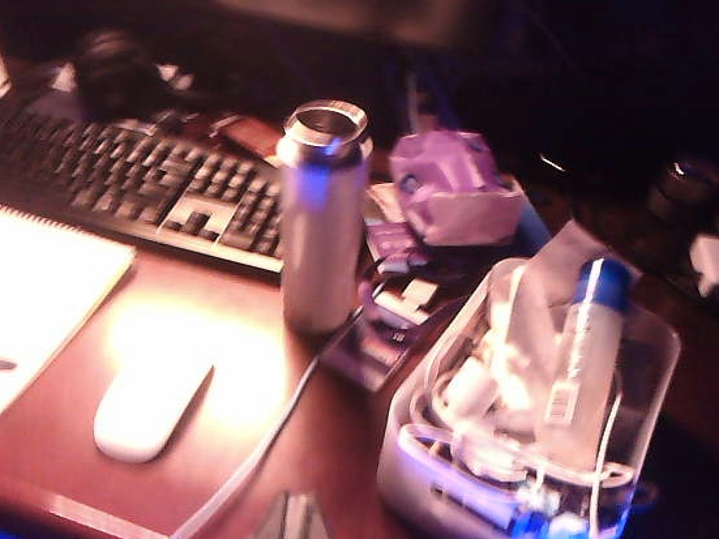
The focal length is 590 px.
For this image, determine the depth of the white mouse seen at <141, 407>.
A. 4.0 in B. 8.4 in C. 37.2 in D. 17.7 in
D.

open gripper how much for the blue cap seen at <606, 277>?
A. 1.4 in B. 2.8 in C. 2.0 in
A.

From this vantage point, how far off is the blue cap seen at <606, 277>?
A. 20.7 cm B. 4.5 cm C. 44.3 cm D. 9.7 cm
C.

